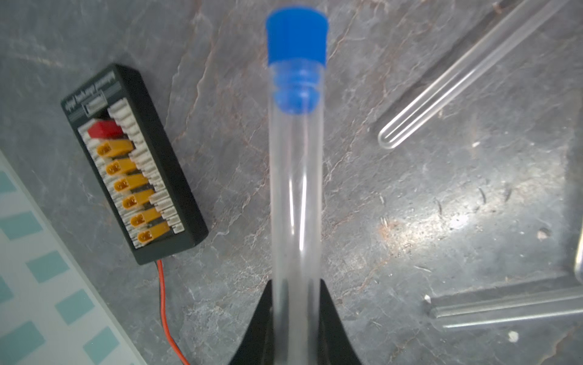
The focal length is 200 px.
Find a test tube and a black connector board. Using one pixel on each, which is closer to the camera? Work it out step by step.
Test tube: at (533, 12), depth ≈ 10.9 cm
Black connector board: at (110, 110), depth ≈ 15.6 cm
Comparison: 10.9 < 15.6
Closer: test tube
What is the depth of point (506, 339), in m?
0.144
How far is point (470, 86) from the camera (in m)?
0.121
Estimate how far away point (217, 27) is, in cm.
14.5
